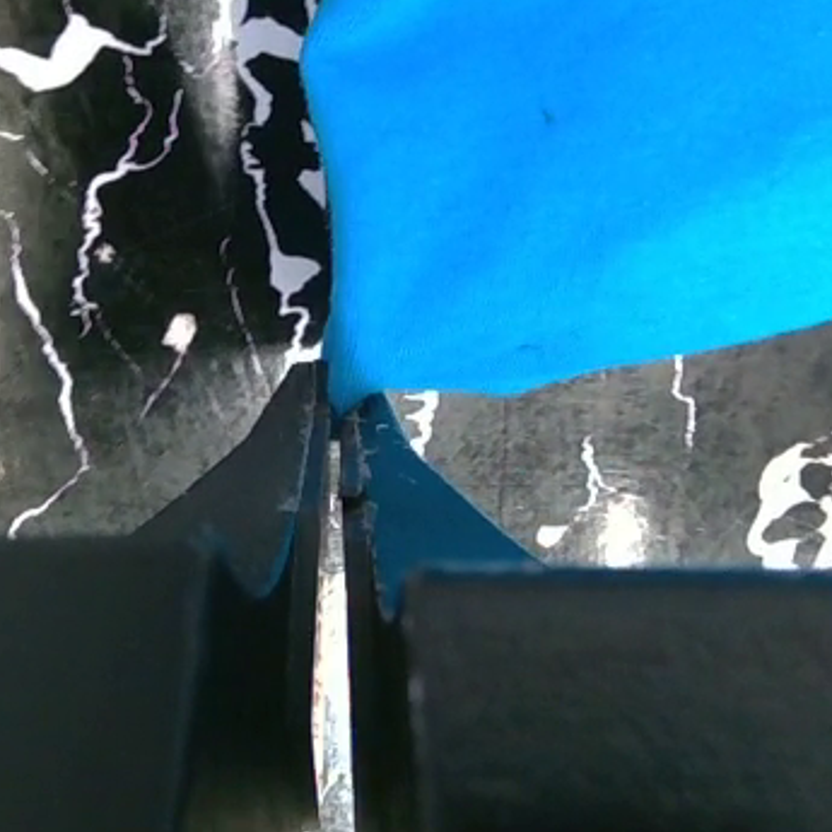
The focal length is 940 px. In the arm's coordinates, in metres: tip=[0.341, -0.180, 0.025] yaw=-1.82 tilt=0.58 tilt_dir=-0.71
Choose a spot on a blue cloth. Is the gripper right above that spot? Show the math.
Blue cloth: pixel (715, 39)
Going straight down, the gripper lands at: (313, 356)
Gap right in the image: about 0.050 m
Gap up in the image: about 0.056 m
Image right, in the arm's axes = (cos(yaw), sin(yaw)) = (cos(-1.82), sin(-1.82)) = (-0.247, -0.969)
Image up, in the arm's axes = (-sin(yaw), cos(yaw)) = (0.969, -0.247)
Move = gap right * image right + gap up * image up = 0.050 * (-0.247, -0.969) + 0.056 * (0.969, -0.247) = (0.042, -0.062) m
New position = tip + move = (0.341, -0.180) + (0.042, -0.062) = (0.383, -0.242) m
Length of the move = sqrt(0.042^2 + (-0.062)^2) = 0.075 m
Lined up (within 0.02 m)? 0.075 >= 0.02, so no
